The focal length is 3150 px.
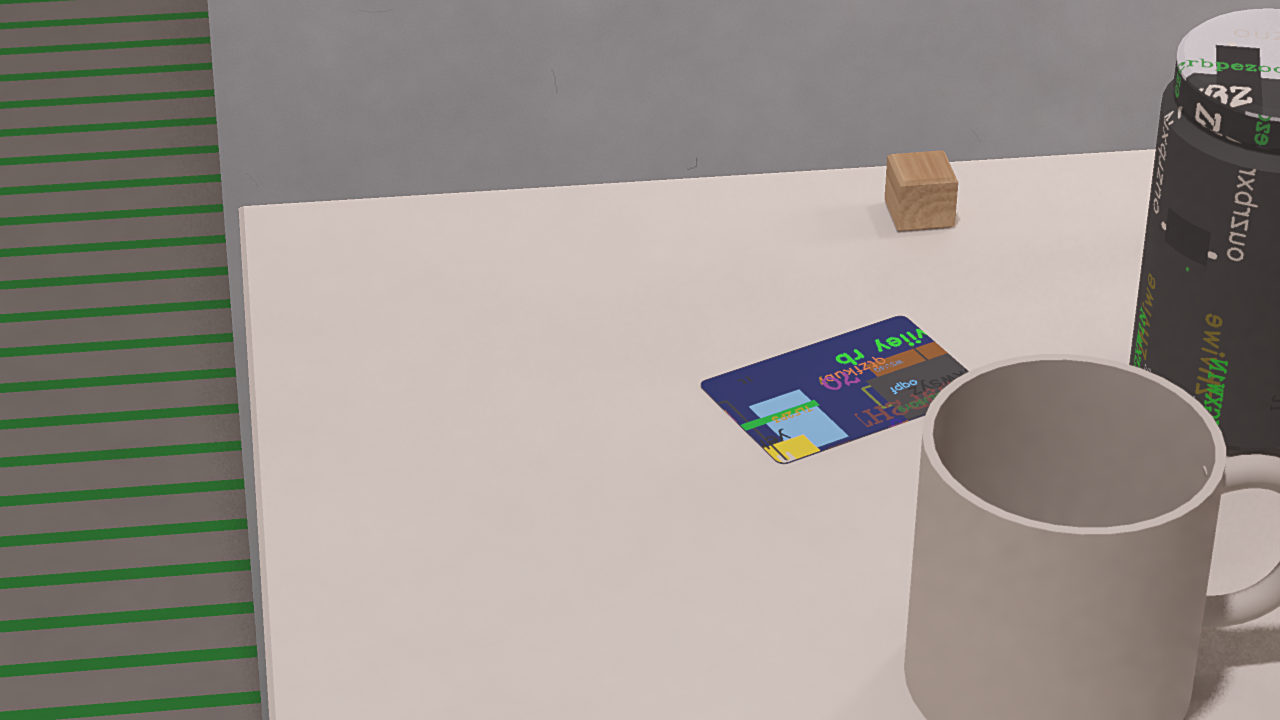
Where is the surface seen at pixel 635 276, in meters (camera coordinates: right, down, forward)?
(-0.002, -0.030, 1.144)

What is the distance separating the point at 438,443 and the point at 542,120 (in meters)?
0.553

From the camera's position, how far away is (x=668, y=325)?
44.03 inches

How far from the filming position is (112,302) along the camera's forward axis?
2.461m

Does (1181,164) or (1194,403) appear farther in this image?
(1181,164)

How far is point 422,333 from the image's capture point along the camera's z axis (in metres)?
1.113

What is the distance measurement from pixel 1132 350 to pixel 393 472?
0.255 metres

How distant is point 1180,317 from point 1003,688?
178 mm

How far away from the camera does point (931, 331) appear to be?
111.7 centimetres

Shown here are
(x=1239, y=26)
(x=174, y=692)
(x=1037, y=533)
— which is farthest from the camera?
(x=174, y=692)

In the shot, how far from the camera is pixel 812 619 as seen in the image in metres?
0.987

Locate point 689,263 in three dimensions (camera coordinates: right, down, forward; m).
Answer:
(0.018, -0.035, 1.151)

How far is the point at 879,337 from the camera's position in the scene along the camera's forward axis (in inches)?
43.79

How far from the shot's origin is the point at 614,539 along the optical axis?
1018 millimetres

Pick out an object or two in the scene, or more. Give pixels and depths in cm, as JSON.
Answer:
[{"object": "block", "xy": [921, 190], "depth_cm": 116.0}]

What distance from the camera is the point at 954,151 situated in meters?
1.636

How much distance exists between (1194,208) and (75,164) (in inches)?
68.59

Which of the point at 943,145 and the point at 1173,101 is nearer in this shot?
the point at 1173,101
